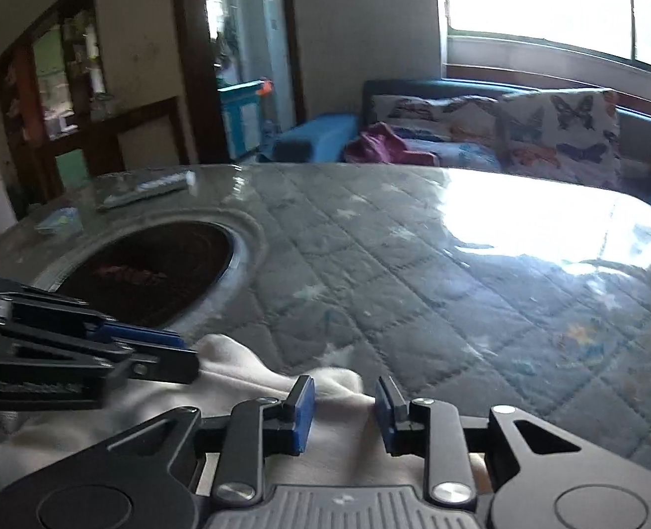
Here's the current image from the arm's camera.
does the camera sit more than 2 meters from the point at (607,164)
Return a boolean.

False

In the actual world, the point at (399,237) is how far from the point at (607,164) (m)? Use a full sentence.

The point at (399,237) and the point at (607,164) sit about 1.64 meters from each other.

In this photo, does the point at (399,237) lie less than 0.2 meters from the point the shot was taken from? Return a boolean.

False

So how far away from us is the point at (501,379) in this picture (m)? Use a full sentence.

From the lens, the point at (501,379) is about 0.19 meters away.

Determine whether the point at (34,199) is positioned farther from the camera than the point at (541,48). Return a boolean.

True

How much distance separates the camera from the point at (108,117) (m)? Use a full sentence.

Measured from the camera, the point at (108,117) is 2.21 meters away.

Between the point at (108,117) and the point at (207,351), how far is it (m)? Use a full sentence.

A straight line from the point at (207,351) to the point at (108,117) would be 2.76 meters long.

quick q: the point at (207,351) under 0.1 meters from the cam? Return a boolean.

False

